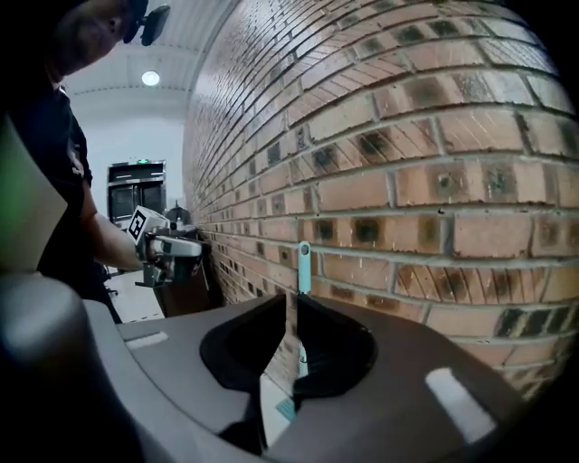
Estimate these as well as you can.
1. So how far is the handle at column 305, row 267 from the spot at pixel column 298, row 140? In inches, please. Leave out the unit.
9.9
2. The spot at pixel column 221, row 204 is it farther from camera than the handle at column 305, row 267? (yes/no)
yes
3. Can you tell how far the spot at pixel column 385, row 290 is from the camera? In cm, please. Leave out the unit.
16.9
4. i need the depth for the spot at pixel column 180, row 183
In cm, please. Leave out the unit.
358.3
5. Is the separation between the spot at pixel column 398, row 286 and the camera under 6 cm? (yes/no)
no
